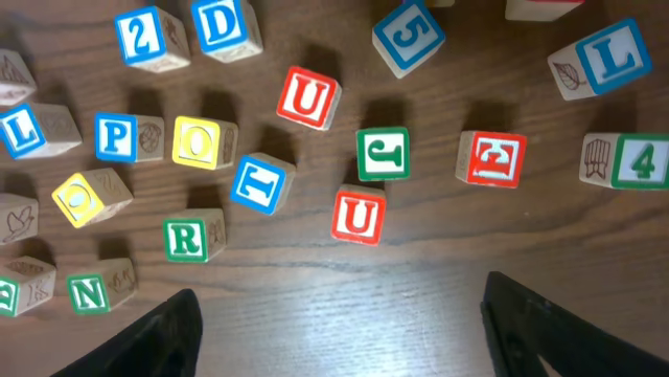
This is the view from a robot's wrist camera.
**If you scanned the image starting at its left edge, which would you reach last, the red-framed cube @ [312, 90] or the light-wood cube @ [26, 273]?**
the red-framed cube

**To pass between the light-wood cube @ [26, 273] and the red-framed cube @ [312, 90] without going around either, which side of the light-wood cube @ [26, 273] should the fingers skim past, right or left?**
right

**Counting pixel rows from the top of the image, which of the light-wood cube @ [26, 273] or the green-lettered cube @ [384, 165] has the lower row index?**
the green-lettered cube

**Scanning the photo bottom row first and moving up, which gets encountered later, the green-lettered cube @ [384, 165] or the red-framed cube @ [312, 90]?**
the red-framed cube

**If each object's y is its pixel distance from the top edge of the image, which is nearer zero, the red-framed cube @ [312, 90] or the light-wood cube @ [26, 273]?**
the red-framed cube

